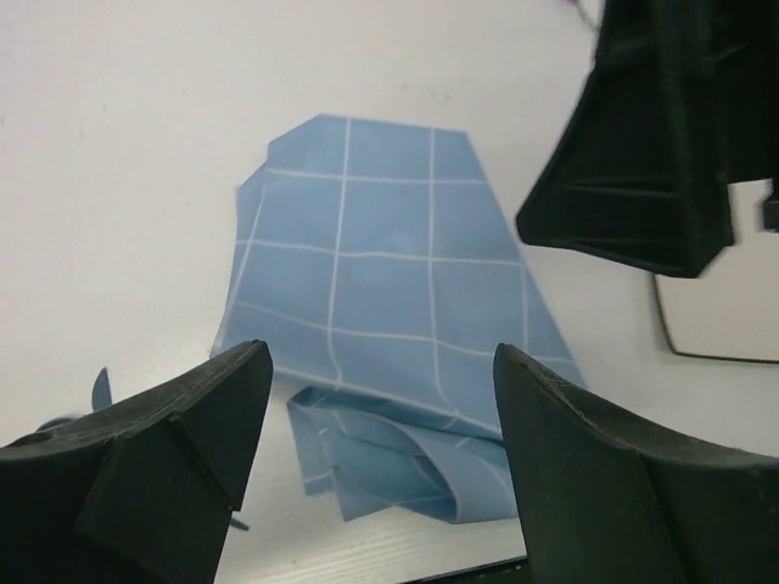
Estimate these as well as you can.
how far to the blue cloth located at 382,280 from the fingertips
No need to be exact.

approximately 29 cm

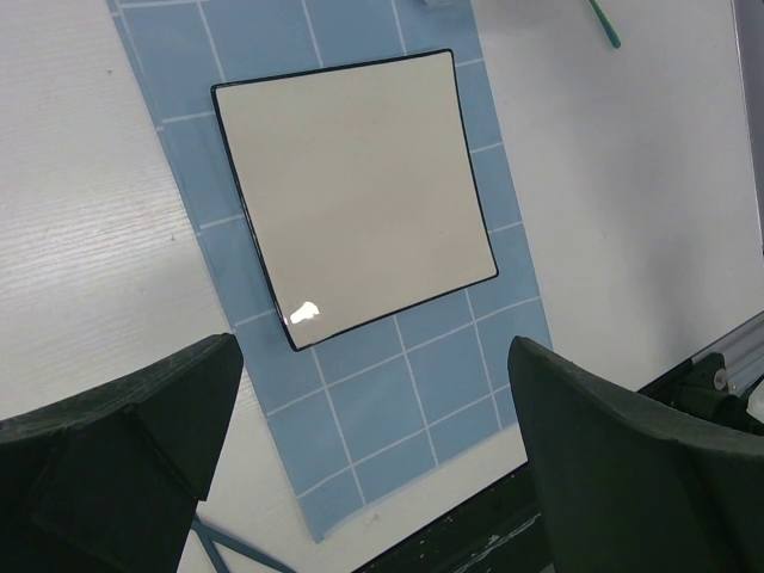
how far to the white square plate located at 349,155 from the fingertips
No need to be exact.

approximately 28 cm

